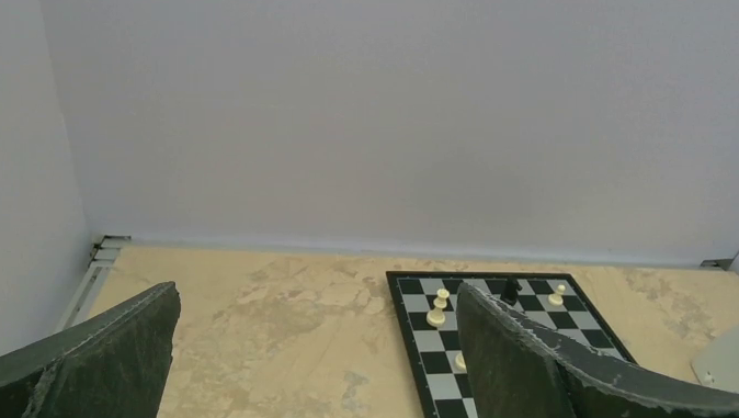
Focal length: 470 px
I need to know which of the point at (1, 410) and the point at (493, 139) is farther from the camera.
point at (493, 139)
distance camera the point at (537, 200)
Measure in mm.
813
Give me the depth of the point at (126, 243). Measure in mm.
742
